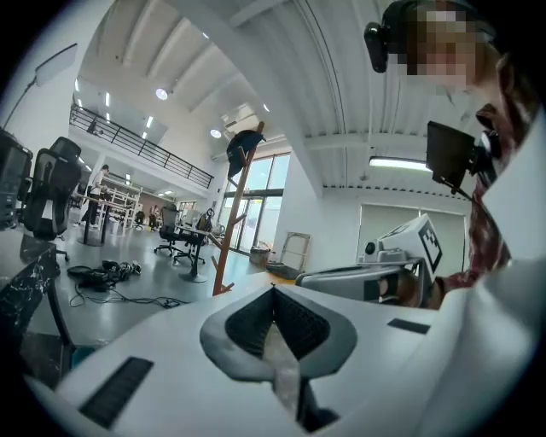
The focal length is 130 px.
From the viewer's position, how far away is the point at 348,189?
3.309 meters

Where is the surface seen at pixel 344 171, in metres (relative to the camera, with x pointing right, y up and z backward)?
(1.663, 1.113, -2.643)

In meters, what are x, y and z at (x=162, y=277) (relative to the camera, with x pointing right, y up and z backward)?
(-1.500, -0.803, -1.371)

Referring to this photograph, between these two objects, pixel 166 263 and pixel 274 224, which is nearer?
pixel 166 263

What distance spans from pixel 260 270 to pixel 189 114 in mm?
7675

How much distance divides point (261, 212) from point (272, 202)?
584 millimetres

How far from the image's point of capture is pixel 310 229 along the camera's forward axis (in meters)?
3.627

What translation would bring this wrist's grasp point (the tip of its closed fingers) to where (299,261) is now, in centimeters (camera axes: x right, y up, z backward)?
(75.6, -113.4, -338.1)

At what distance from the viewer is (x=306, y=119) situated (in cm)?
163.1

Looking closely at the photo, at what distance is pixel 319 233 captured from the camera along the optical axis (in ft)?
11.352

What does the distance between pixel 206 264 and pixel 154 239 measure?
231.7cm

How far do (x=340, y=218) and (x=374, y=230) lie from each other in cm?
92.4

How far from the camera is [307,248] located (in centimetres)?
349.2

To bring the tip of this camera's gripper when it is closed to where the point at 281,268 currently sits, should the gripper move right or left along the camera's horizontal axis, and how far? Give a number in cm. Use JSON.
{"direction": "right", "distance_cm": 10.2}

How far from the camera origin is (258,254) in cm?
419.4

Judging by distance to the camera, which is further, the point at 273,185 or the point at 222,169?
the point at 222,169

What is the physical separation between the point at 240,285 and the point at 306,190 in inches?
143.01

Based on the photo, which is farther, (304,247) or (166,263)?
(304,247)

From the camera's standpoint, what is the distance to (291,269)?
135.8 cm

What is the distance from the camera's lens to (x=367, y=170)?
2177 mm

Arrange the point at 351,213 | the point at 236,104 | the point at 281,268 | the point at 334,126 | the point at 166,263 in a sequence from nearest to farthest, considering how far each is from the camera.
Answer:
the point at 281,268 → the point at 334,126 → the point at 166,263 → the point at 351,213 → the point at 236,104

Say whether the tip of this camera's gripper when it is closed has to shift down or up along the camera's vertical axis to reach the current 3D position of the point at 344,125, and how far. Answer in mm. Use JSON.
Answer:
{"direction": "up", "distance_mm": 1470}

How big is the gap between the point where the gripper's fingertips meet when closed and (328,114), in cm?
220.0

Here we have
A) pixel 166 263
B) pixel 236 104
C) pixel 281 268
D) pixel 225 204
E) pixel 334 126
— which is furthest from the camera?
pixel 225 204

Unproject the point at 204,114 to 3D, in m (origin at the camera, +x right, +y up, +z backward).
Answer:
(-3.147, 4.894, -4.642)

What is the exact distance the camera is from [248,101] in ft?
11.907

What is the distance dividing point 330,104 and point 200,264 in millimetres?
3688
